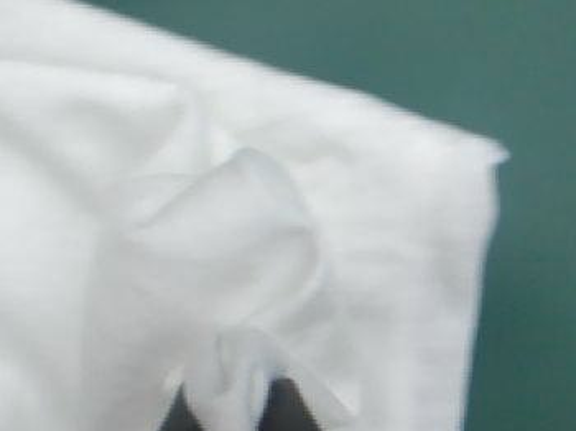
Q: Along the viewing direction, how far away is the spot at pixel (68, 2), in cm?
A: 17.3 cm
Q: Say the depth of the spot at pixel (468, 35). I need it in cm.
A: 17.1 cm
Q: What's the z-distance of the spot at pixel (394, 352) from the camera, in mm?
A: 169 mm
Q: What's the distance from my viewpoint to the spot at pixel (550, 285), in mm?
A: 175 mm
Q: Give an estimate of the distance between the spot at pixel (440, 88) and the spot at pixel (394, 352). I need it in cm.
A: 5.6 cm
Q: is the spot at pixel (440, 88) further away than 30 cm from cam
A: no
